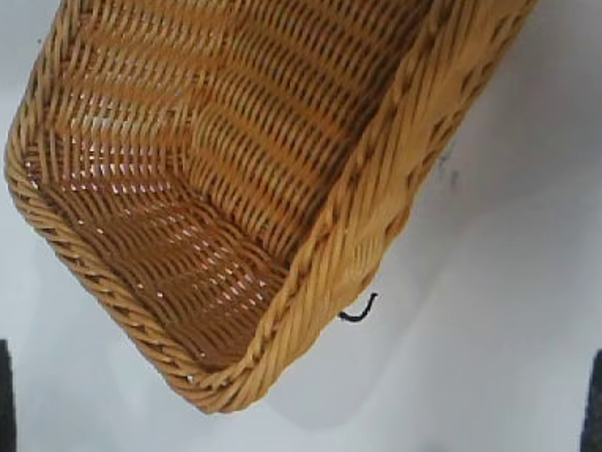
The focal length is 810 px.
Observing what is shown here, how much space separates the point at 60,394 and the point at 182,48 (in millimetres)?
234

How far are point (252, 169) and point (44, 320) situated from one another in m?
0.20

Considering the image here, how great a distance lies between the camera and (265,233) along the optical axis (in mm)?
395

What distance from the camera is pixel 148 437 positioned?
452 mm

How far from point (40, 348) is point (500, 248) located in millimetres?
315

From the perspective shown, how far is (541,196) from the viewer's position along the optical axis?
1.051 feet

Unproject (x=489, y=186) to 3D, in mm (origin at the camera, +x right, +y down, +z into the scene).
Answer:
(78, -16, 333)

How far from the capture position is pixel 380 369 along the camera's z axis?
366 mm

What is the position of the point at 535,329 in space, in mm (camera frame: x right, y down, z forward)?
(93, 41, 323)

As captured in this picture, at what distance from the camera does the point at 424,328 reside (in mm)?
352

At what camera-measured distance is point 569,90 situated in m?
0.31

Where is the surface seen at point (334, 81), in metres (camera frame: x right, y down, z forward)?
(0.016, -0.067, 0.370)

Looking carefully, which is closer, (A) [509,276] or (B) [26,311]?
(A) [509,276]

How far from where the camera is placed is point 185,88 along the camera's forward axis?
0.42 metres

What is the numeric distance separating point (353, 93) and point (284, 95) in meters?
0.04

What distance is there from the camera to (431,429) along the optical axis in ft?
1.15

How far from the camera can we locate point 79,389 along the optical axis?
1.607 feet

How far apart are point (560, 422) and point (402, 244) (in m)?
0.10

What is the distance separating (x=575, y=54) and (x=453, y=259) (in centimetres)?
9.7

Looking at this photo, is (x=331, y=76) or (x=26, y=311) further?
(x=26, y=311)

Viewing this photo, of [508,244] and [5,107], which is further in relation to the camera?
[5,107]
